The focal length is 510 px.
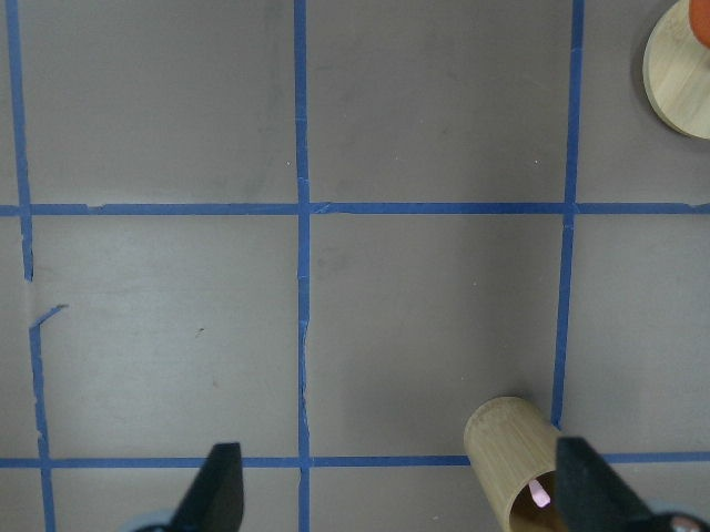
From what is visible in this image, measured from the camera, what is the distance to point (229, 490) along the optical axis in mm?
130

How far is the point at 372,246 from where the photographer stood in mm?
462

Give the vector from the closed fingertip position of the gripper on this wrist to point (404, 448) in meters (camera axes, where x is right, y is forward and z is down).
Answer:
(0.030, 0.329, 0.117)

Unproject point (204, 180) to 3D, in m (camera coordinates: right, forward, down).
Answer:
(-0.138, 0.452, -0.073)

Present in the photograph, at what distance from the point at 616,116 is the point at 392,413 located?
0.34 meters

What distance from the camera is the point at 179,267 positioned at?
46.2 cm

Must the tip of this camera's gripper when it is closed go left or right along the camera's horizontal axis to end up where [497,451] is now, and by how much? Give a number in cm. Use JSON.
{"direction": "right", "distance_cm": 9.8}

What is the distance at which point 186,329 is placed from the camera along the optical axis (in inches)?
18.49

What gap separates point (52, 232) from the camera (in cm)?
45.6

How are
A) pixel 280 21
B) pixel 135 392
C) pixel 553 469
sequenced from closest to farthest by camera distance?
pixel 553 469, pixel 280 21, pixel 135 392

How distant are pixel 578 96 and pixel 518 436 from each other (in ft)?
0.96

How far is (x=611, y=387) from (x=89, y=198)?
50.9 centimetres

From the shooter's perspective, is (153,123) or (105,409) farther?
(105,409)

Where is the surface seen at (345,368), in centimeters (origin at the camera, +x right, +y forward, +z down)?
(-1.5, 47.7, 9.9)

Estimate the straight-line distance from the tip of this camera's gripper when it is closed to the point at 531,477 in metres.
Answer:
0.25

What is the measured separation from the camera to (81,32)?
43.3cm

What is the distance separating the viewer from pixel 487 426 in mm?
449

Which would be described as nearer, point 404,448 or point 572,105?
point 572,105

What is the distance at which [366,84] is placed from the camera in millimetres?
443

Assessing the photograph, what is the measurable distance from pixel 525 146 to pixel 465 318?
16.3cm

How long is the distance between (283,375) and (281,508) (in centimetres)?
13.4

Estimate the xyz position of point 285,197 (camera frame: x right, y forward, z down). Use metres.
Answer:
(-0.067, 0.455, -0.058)

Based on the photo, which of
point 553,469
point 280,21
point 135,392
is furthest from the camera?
point 135,392

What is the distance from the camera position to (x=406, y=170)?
45.3 centimetres

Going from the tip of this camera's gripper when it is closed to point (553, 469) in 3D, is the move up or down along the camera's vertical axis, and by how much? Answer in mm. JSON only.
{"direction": "down", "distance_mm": 86}

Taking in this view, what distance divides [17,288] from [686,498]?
665mm

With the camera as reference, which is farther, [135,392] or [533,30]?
[135,392]
